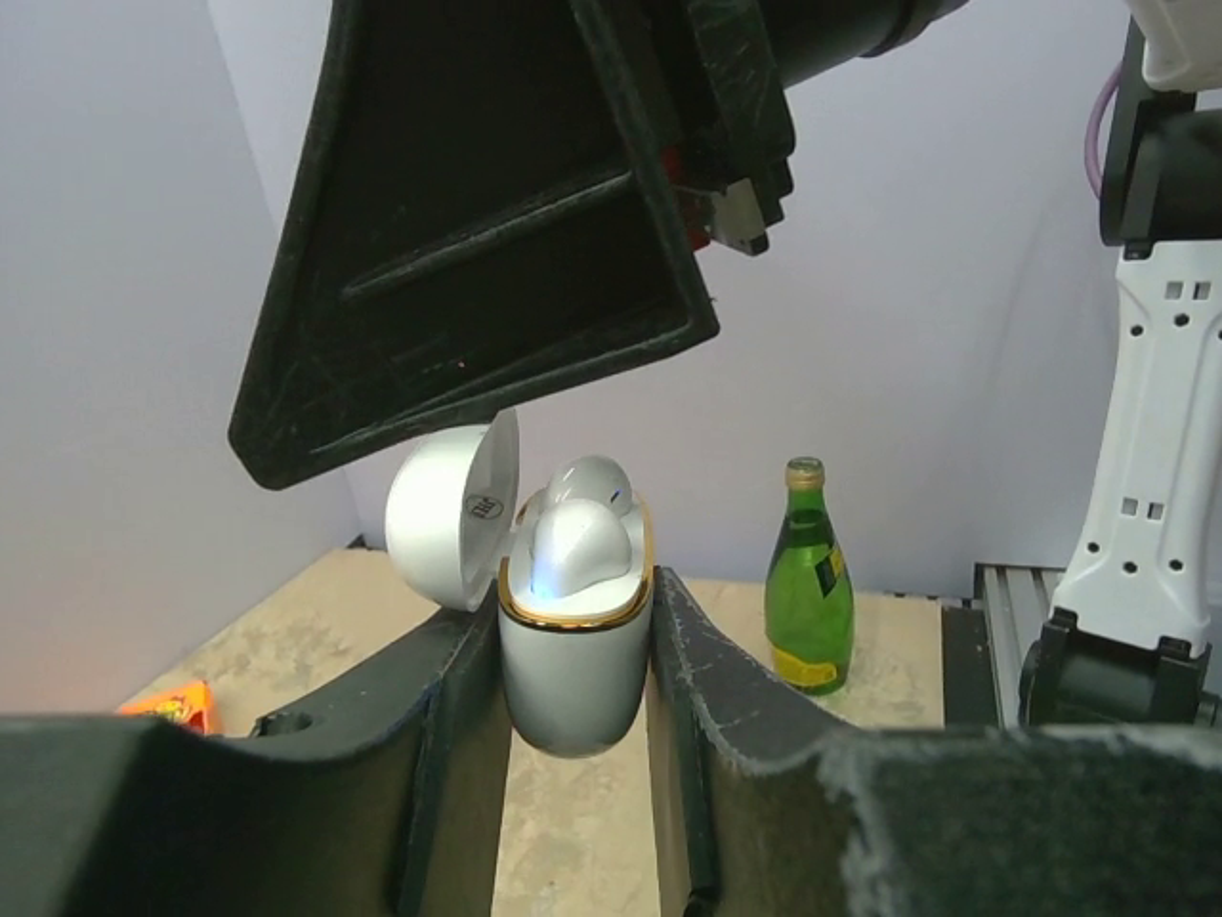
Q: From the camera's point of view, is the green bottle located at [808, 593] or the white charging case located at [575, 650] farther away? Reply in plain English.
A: Out of the white charging case located at [575, 650] and the green bottle located at [808, 593], the one further from the camera is the green bottle.
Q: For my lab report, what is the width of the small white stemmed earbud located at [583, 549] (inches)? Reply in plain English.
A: To grasp the small white stemmed earbud located at [583, 549], the gripper must open about 0.6in.
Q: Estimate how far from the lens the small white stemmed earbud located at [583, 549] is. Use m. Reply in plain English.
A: The camera is separated from the small white stemmed earbud located at [583, 549] by 0.106m.
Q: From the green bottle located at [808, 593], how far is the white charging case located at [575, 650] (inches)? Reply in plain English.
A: The real-world distance between the green bottle located at [808, 593] and the white charging case located at [575, 650] is approximately 18.6in.
